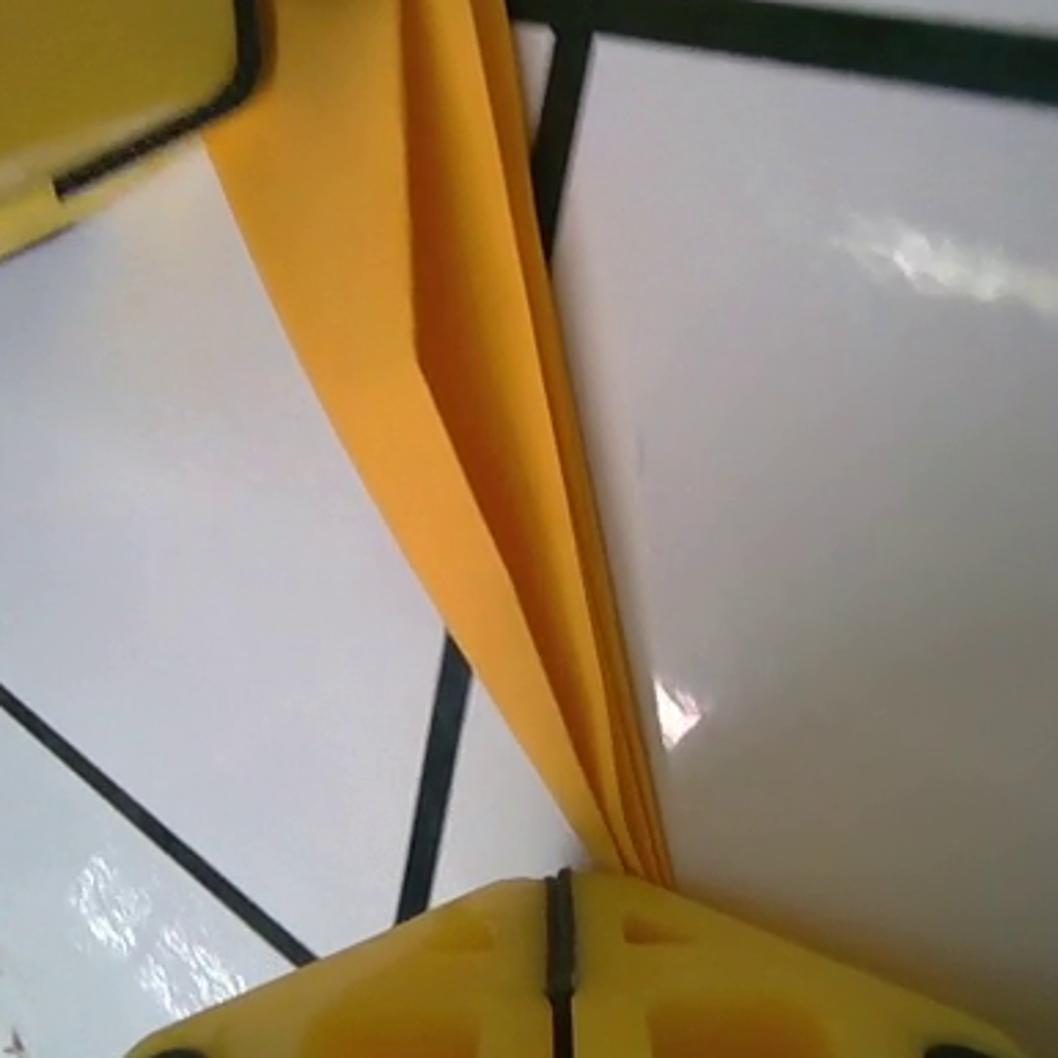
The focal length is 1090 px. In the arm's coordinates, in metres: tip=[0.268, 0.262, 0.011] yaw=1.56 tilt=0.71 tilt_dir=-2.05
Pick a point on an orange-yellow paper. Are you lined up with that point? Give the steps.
Orange-yellow paper: at (372, 169)
Where the gripper would land if lowered vertically: (586, 921)
Offset right in the picture ≈ -0.015 m
Offset up in the picture ≈ 0.065 m
Picture right, in the arm's axes = (cos(yaw), sin(yaw)) = (cos(1.56), sin(1.56)) = (0.011, 1.000)
Picture up, in the arm's axes = (-sin(yaw), cos(yaw)) = (-1.000, 0.011)
Move = offset right × picture right + offset up × picture up = -0.015 × (0.011, 1.000) + 0.065 × (-1.000, 0.011) = (-0.065, -0.014) m
Goal = tip + move = (0.268, 0.262) + (-0.065, -0.014) = (0.203, 0.248) m
Distance to move = √((-0.065)² + (-0.014)²) = 0.066 m
Lined up (within 0.02 m)? 0.066 ≥ 0.02, so no
